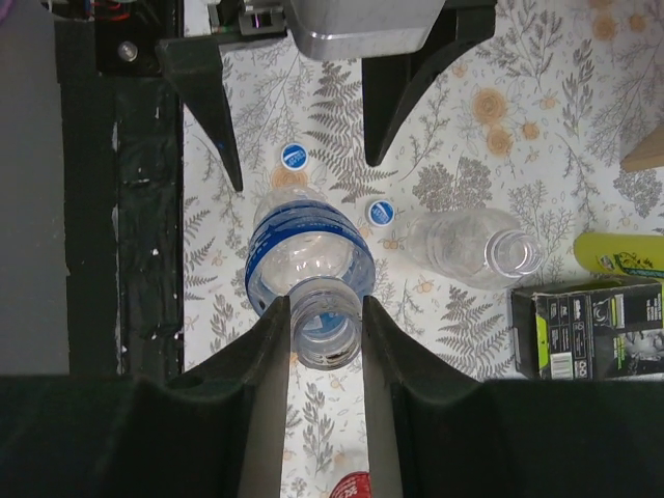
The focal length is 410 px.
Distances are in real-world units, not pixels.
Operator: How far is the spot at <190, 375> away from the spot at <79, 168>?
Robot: about 0.442 m
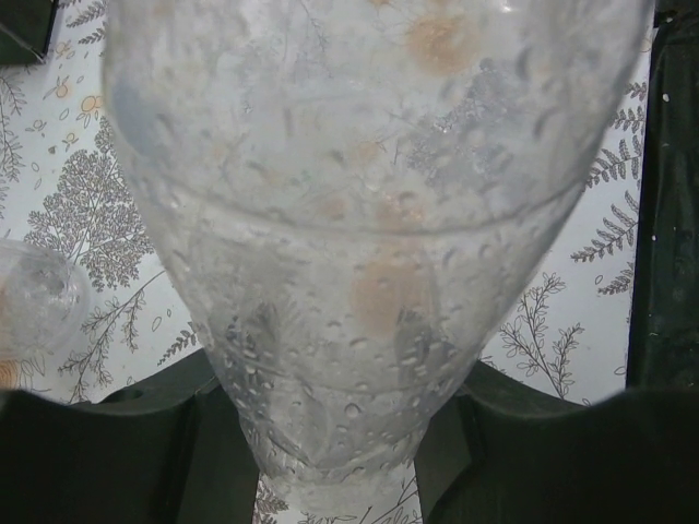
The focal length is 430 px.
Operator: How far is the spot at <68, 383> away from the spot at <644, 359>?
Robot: about 0.299 m
